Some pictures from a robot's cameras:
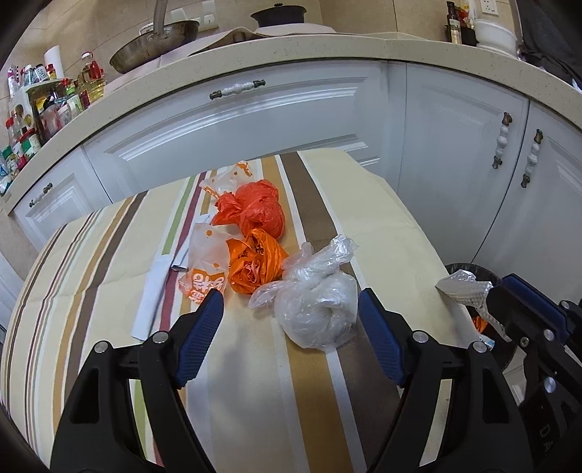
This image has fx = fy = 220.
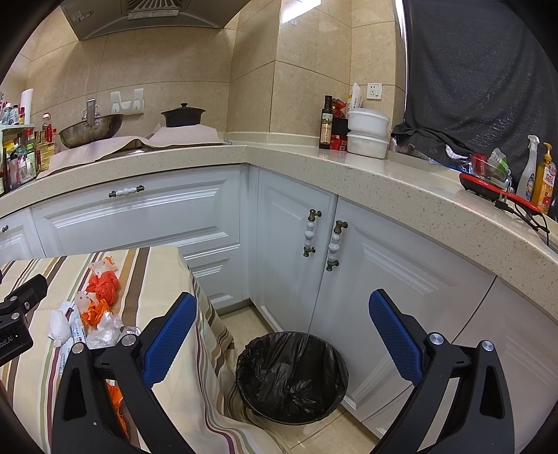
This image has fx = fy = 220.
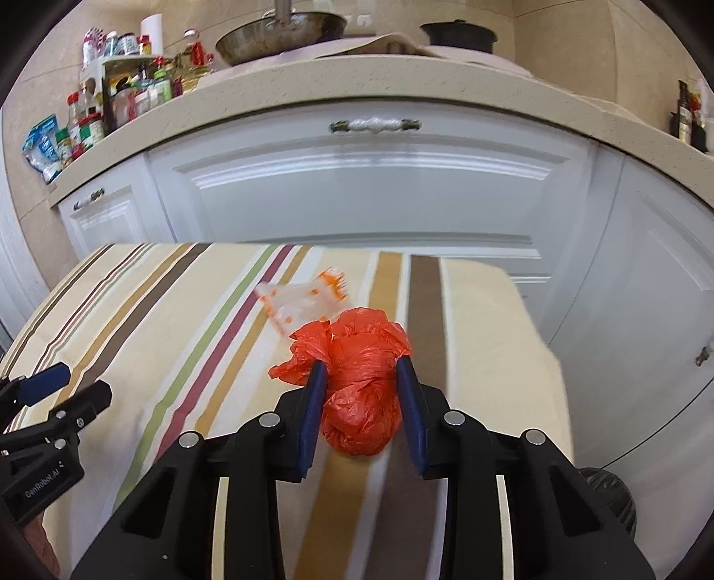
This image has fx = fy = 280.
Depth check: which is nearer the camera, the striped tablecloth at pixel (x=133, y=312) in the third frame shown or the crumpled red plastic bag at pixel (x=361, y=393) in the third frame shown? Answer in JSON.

{"estimate": "crumpled red plastic bag"}

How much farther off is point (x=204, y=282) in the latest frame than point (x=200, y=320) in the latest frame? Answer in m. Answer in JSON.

{"estimate_m": 0.04}

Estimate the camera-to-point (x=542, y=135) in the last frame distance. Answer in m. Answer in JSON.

{"estimate_m": 0.31}

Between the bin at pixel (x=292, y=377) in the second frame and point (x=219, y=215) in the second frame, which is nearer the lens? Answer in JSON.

{"estimate": "bin at pixel (x=292, y=377) in the second frame"}

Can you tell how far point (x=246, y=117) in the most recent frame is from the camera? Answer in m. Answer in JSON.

{"estimate_m": 0.30}

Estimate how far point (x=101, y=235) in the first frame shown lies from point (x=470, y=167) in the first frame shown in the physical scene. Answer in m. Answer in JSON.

{"estimate_m": 0.75}

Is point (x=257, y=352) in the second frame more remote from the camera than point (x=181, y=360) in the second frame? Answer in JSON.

{"estimate": true}

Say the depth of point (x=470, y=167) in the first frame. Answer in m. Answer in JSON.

{"estimate_m": 0.37}

